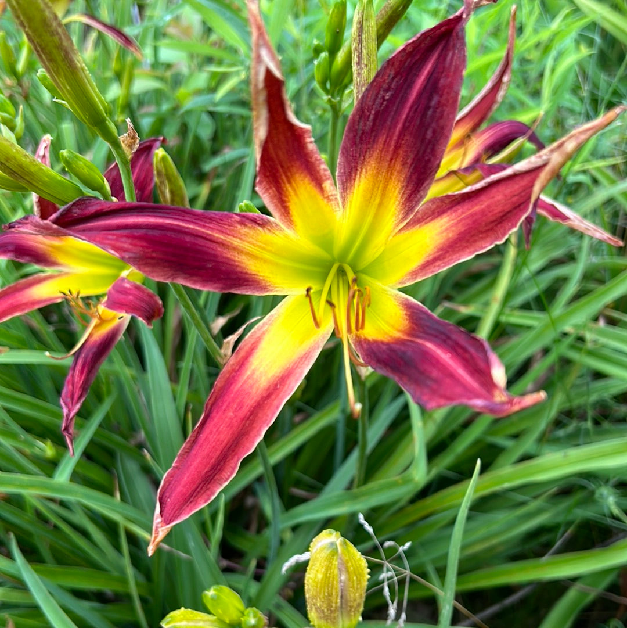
<question>Is the veined petal at column 199, row 247 less than 20 cm out from the lens?</question>
<answer>no</answer>
<question>Checking: how far is the spot at pixel column 194, row 448 from the veined petal at column 199, row 247?</question>
<answer>6.3 cm</answer>
<question>What distance separates the spot at pixel column 67, row 76 from the camera?</question>
<answer>Maybe 25.9 cm.</answer>
<question>How far does the spot at pixel column 295, row 197 sit from the red petal at column 240, row 410?</question>
<answer>It's about 7.2 cm.</answer>
<question>What's the depth to the red petal at column 240, row 410?</question>
<answer>It's about 27.2 cm away.</answer>
<question>Find the distance between the spot at pixel column 295, row 197 and the camera.</question>
<answer>The spot at pixel column 295, row 197 sits about 28.5 cm away.</answer>
<question>Tell me the distance from the viewpoint to the spot at pixel column 194, row 448.</question>
<answer>About 26.5 cm from the camera.</answer>
<question>how far is it the spot at pixel column 163, row 510 to the spot at pixel column 67, row 76</question>
<answer>My estimate is 13.3 cm.</answer>
